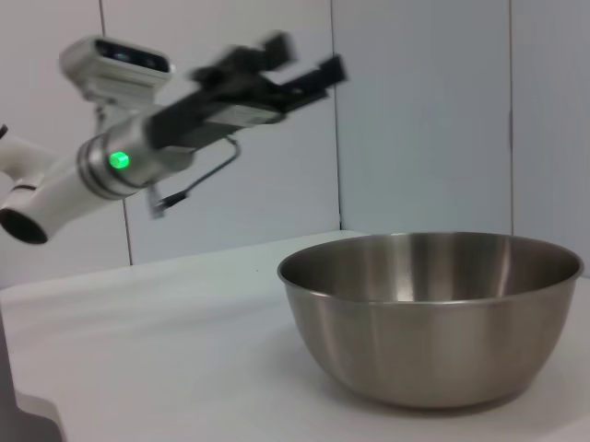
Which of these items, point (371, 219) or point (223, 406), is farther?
point (371, 219)

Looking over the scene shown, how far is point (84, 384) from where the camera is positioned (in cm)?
46.3

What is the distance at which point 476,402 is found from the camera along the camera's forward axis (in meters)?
0.372

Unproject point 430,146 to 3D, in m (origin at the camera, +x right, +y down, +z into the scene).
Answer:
(0.199, -0.116, 0.860)

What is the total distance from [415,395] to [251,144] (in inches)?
26.68

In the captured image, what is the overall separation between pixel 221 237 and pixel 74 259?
239 millimetres

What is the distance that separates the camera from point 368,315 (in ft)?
1.157

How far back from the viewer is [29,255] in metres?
0.832

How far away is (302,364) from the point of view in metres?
0.477

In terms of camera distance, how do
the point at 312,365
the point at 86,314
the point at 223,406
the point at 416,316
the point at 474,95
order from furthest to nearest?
the point at 474,95, the point at 86,314, the point at 312,365, the point at 223,406, the point at 416,316

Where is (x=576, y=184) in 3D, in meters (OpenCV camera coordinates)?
(0.324, -0.045, 0.664)

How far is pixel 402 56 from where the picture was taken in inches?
34.75

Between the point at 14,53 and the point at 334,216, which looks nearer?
the point at 14,53

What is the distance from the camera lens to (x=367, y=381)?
1.243ft

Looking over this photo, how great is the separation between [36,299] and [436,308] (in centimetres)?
58.6

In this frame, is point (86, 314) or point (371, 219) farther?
point (371, 219)

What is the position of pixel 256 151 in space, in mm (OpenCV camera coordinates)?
(-79, -125, 983)

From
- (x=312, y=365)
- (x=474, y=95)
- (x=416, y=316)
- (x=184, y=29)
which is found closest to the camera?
(x=416, y=316)

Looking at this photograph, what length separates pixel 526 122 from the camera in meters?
0.710

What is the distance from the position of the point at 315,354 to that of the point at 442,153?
1.699 feet

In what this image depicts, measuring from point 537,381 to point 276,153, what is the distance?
667mm

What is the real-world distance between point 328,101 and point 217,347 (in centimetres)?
63.3

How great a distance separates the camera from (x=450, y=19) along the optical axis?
790 millimetres
